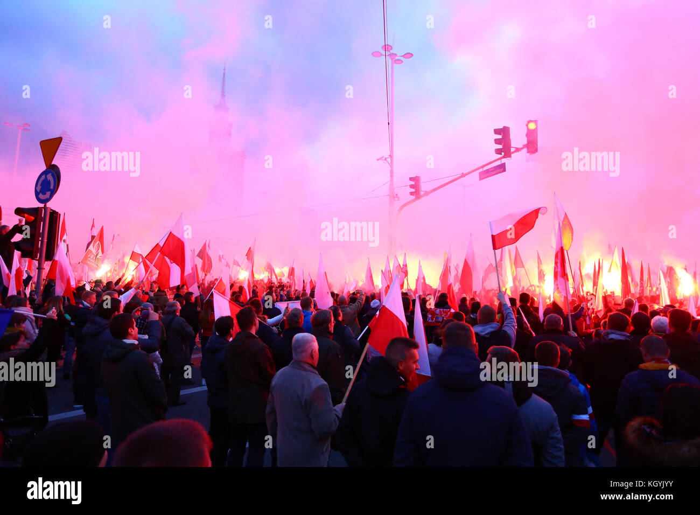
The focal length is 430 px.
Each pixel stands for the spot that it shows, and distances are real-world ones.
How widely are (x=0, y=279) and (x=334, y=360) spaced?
9.37 metres

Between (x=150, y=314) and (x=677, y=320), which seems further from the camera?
(x=150, y=314)

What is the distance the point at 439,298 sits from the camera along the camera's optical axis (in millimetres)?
9391

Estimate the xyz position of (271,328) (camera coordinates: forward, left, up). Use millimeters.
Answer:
(6148, 1126, -1018)

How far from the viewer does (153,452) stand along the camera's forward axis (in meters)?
1.60

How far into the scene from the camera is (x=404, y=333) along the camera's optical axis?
4.53 metres

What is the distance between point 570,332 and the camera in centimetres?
654

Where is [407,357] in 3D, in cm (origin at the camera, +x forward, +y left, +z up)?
(318, -43, -74)

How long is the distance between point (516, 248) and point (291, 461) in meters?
13.1

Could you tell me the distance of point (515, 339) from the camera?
6152 millimetres

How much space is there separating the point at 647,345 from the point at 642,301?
8.01 metres

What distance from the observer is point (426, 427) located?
2.49m

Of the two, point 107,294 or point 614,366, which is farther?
point 107,294

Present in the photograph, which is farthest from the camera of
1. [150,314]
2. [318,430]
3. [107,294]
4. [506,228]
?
[107,294]

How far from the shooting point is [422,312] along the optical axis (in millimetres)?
10031

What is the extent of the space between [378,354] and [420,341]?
0.51 metres

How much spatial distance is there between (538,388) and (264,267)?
4173 cm

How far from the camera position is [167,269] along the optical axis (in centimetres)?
1119

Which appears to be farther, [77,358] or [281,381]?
[77,358]

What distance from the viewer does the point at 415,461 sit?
2609mm

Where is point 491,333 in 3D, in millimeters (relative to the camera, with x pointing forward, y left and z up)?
(5578, -1844, -987)

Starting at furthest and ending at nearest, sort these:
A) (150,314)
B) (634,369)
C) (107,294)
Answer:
(107,294) > (150,314) > (634,369)

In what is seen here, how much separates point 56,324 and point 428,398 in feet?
14.8
